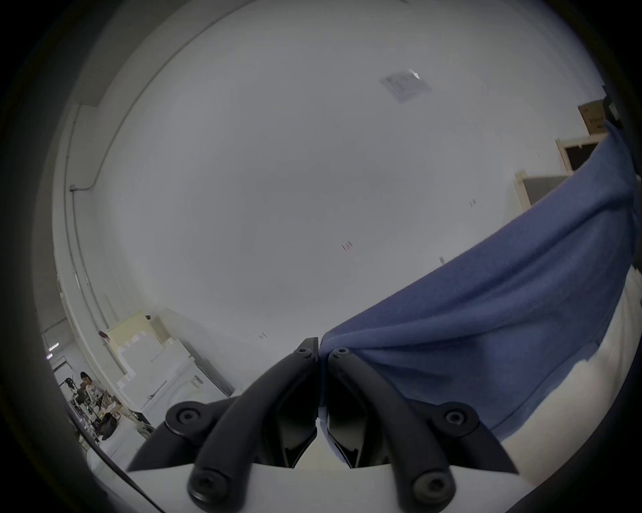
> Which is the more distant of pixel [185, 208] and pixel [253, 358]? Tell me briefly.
Depth comparison of pixel [185, 208] and pixel [253, 358]: the farther is pixel [253, 358].
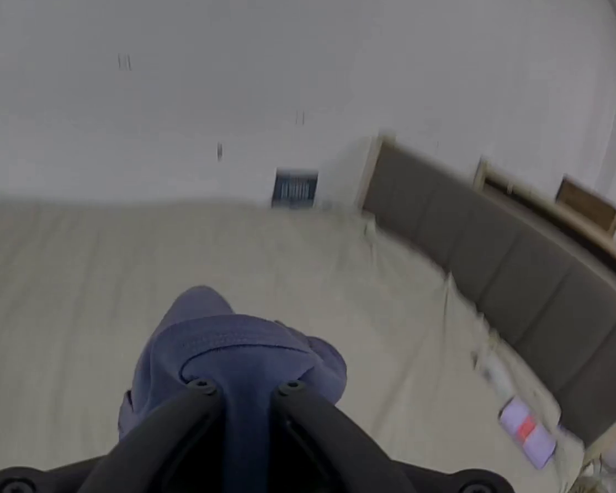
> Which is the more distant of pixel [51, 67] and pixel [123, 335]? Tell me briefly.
Depth comparison of pixel [51, 67] and pixel [123, 335]: the farther is pixel [51, 67].
